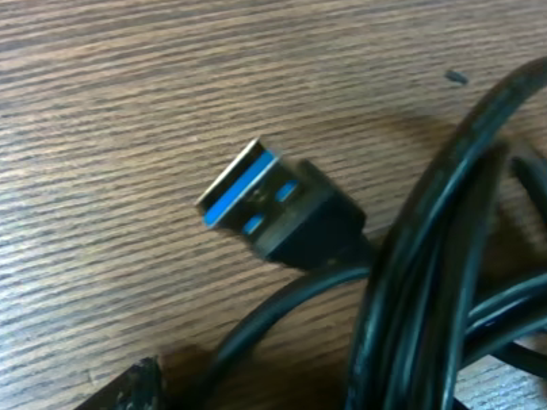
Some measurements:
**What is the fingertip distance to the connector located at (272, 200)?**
Close to 40 mm.

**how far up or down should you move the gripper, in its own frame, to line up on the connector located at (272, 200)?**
Shift 36 mm up.

